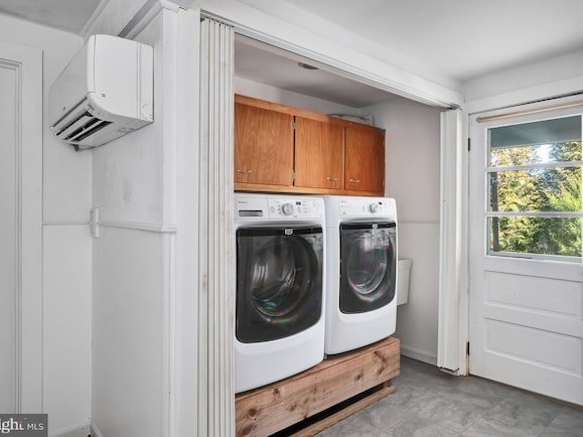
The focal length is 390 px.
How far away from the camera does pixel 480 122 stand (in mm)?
2972

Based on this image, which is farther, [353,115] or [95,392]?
[353,115]

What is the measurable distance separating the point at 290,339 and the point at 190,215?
37.0 inches

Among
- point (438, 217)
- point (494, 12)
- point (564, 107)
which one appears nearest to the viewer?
point (494, 12)

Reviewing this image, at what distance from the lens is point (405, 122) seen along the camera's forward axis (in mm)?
3455

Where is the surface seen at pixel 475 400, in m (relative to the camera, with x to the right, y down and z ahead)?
(1.26, 1.24, 2.62)

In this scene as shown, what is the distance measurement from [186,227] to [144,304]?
397mm

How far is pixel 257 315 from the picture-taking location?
6.44 feet

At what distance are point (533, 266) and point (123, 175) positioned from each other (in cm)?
271

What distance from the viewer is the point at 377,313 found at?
2610 mm

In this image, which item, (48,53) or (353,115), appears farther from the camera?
(353,115)

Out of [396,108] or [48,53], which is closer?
[48,53]

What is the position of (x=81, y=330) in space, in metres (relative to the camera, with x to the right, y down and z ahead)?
(-1.18, 0.63, 2.20)

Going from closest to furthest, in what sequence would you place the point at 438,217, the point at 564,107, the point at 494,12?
the point at 494,12
the point at 564,107
the point at 438,217

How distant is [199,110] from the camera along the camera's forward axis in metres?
1.57

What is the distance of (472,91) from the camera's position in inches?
118

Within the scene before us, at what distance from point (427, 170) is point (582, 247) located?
4.14 ft

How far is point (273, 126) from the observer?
269cm

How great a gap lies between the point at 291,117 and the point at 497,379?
2.48 m

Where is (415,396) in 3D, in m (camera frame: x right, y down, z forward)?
(0.86, 1.24, 2.68)

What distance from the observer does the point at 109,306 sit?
1997mm

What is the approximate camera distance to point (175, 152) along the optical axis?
150cm

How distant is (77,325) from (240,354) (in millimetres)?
996
